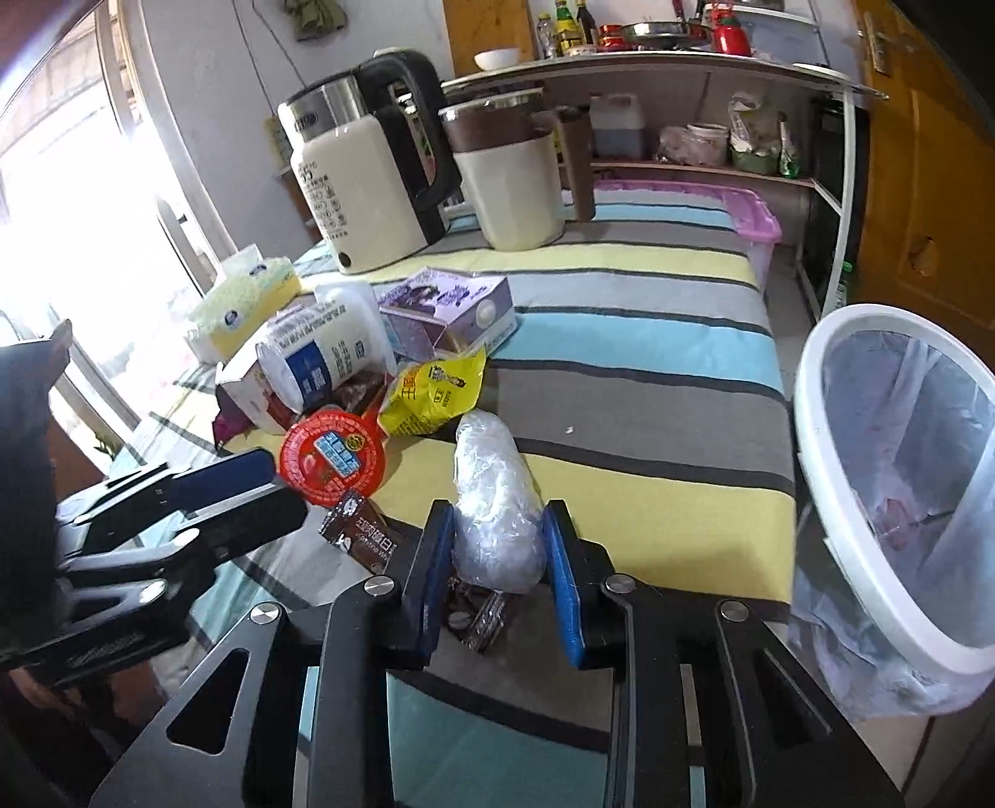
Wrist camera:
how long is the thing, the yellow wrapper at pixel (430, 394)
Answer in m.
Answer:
0.047
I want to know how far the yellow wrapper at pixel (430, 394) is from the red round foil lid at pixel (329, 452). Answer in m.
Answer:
0.051
